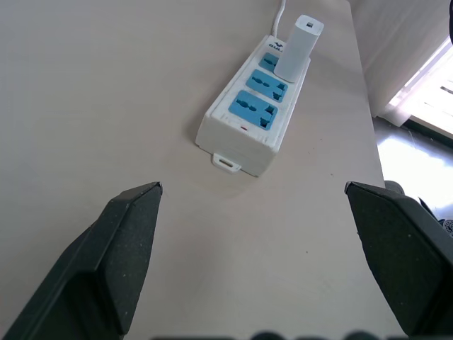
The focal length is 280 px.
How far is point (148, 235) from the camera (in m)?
0.088
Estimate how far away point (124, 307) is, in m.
0.068
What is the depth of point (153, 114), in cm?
21.9
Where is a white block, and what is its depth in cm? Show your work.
Location: (299, 47)
Edge pixels: (286, 43), (309, 54)
Span in the image = sqrt((309 - 286)**2 + (54 - 43)**2) = 25 px
Actual span ~ 2.1 cm
Distance = focal length * actual span / span in the image = 280 * 2.1 / 25 = 23.5 cm
